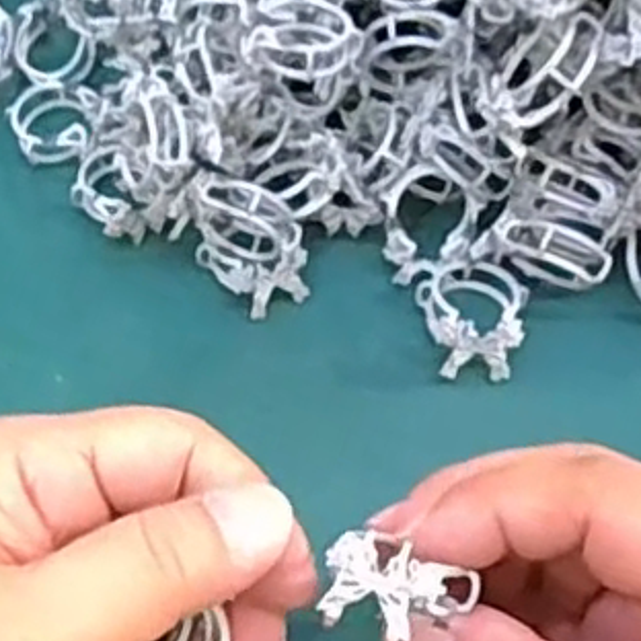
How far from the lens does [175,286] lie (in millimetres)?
325

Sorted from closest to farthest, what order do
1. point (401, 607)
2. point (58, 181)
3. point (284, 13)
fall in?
1. point (401, 607)
2. point (284, 13)
3. point (58, 181)

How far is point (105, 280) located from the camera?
32.7cm

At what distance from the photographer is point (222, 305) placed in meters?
0.32

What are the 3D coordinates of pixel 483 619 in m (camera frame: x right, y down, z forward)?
(0.031, 0.057, 0.225)

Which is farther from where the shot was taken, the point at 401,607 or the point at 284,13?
the point at 284,13

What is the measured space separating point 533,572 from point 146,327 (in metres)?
0.13

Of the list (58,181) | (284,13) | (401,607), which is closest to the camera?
(401,607)

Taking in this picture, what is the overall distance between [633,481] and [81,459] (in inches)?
4.00

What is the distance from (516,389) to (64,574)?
0.488ft

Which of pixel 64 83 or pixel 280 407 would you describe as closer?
pixel 280 407

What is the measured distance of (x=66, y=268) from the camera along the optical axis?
32.9cm

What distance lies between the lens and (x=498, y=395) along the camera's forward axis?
309 mm

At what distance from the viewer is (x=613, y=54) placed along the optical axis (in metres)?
0.28

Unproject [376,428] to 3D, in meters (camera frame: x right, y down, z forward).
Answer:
(0.015, 0.028, 0.312)

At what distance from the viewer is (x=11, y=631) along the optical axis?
192 millimetres

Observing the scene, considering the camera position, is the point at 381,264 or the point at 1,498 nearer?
the point at 1,498

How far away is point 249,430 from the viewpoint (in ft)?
1.02

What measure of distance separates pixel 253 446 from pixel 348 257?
5.9cm

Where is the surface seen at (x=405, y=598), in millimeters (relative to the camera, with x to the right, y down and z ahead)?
(15, 50, 210)

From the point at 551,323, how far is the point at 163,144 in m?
0.11

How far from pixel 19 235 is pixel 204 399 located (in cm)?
7.5

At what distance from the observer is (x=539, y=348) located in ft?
1.03
